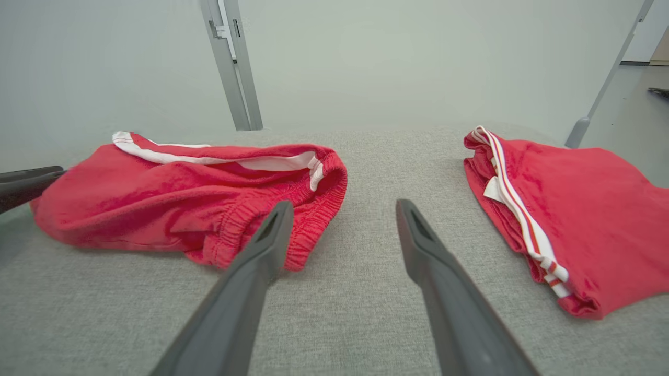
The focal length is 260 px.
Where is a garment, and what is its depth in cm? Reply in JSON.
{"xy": [172, 203], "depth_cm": 18.1}
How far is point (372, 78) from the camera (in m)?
0.657
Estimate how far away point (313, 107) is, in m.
0.695
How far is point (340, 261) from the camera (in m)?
0.198
